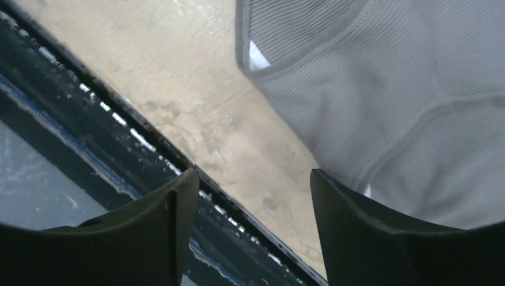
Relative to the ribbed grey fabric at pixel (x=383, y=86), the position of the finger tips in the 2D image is lower.
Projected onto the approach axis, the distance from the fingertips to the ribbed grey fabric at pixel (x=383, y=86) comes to 31 millimeters.
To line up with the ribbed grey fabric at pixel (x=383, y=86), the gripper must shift right.
